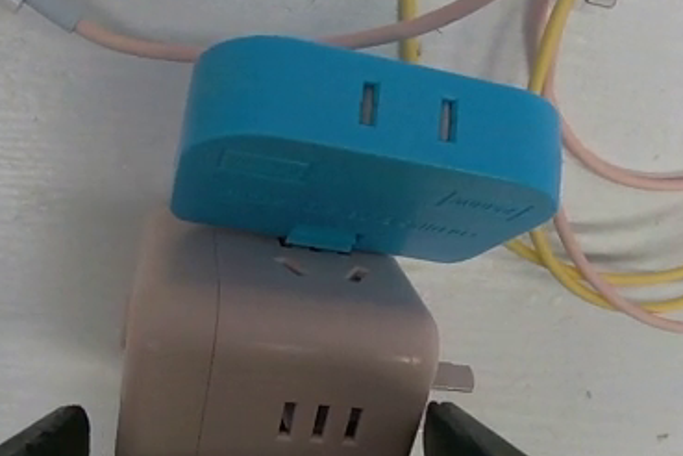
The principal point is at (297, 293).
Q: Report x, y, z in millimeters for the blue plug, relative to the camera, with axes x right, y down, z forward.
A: (3, -21, 102)
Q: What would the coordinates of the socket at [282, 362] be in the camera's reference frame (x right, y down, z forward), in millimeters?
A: (-2, 11, 115)
